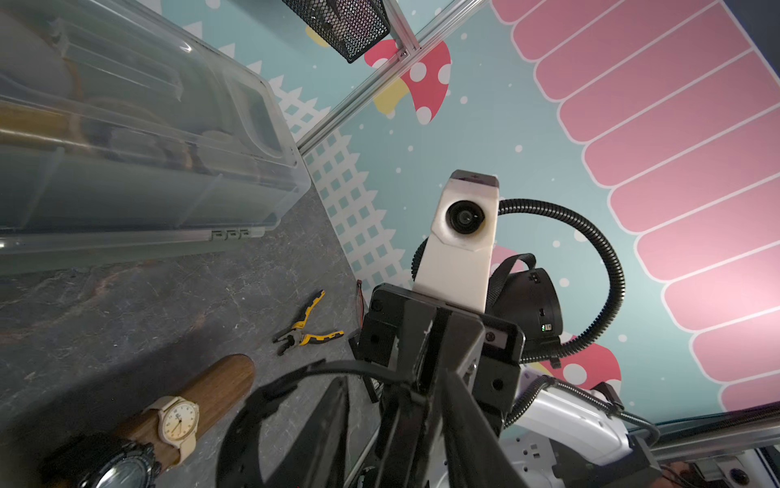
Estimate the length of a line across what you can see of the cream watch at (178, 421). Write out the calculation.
True size ~ 5.7 cm
Edges: (168, 396), (191, 453)
Size in the image = sqrt((191 - 168)**2 + (453 - 396)**2) = 61 px
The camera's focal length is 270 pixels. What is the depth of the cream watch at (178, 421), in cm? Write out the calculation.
Distance = focal length * true size / size in the image = 270 * 5.7 / 61 = 25.2 cm
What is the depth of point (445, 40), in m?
0.71
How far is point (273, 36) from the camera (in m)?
0.54
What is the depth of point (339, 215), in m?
0.85
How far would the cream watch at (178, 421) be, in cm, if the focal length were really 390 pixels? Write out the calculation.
Distance = focal length * true size / size in the image = 390 * 5.7 / 61 = 36.4 cm
